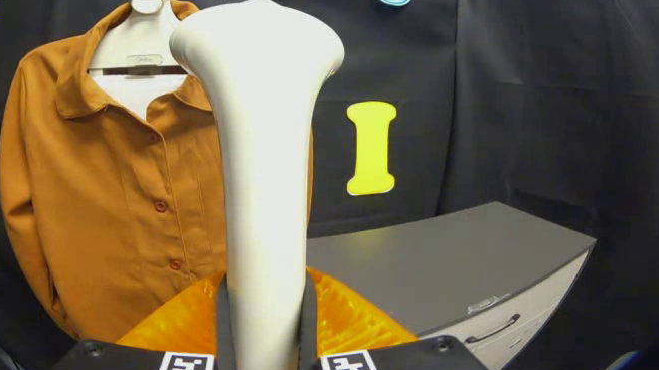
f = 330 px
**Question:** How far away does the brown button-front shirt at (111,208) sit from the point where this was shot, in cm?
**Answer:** 34 cm

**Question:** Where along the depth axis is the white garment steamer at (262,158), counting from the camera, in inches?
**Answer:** 5 in

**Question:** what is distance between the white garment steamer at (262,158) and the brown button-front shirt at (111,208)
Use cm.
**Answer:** 33 cm

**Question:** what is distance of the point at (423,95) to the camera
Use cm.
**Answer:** 101 cm

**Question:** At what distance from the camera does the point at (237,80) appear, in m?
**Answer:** 0.11 m

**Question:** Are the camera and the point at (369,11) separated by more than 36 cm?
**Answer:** yes

